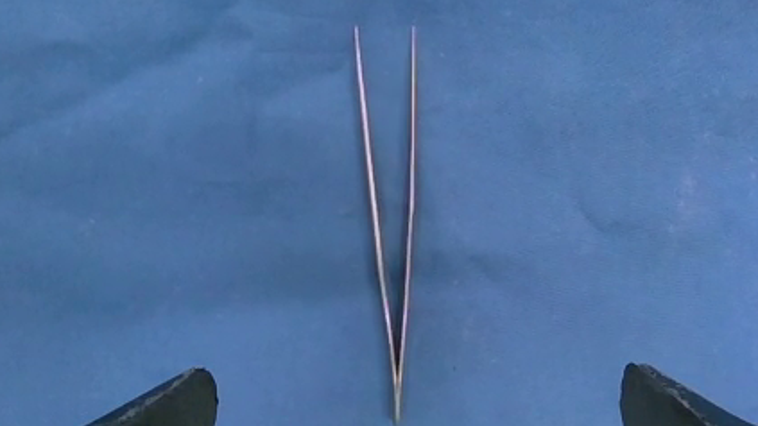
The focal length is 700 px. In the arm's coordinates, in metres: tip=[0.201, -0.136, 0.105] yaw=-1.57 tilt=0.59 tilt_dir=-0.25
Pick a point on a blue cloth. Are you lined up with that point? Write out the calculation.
Blue cloth: pixel (719, 74)
Going straight down, the gripper lands at: (385, 265)
Error right in the picture: about 0.113 m
Error up in the picture: about 0.063 m
Picture right, in the arm's axes = (cos(yaw), sin(yaw)) = (cos(-1.57), sin(-1.57)) = (0.001, -1.000)
Picture up, in the arm's axes = (-sin(yaw), cos(yaw)) = (1.000, 0.001)
Move = error right * picture right + error up * picture up = 0.113 * (0.001, -1.000) + 0.063 * (1.000, 0.001) = (0.063, -0.113) m
New position = tip + move = (0.201, -0.136) + (0.063, -0.113) = (0.264, -0.249) m
Length of the move = sqrt(0.063^2 + (-0.113)^2) = 0.129 m
Lined up (within 0.02 m)? 0.129 >= 0.02, so no
